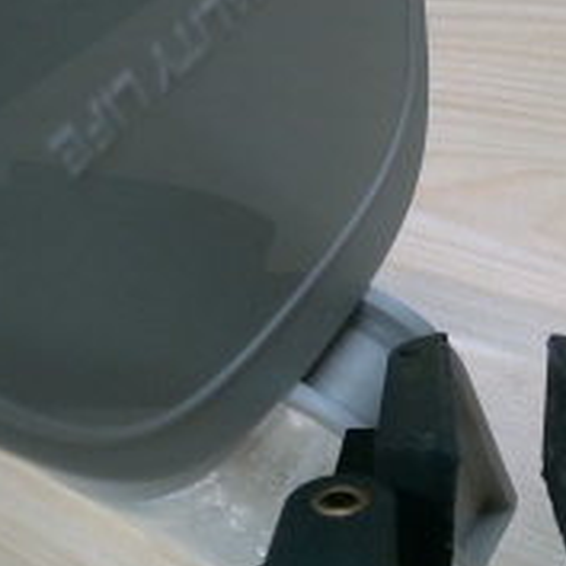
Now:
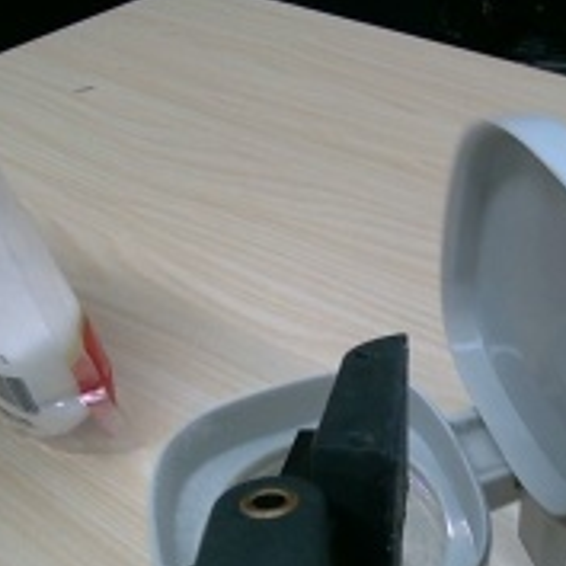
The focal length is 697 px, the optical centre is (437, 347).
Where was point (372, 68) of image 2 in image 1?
out of view
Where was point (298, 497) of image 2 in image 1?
on the gripper
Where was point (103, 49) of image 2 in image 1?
out of view
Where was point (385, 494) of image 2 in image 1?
on the gripper
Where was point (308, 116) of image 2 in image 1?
out of view
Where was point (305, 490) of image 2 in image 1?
on the gripper
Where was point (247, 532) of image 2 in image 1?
on the gripper
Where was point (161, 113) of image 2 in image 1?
out of view
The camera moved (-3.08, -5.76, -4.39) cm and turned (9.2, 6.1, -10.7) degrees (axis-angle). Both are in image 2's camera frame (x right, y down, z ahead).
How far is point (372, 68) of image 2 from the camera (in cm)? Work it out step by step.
Match in image 1: out of view, so can't triangulate
Depth ≈ 54.7 cm
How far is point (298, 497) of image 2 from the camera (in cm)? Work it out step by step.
Match in image 1: it moves with the camera, so can't triangulate
Depth ≈ 6.8 cm
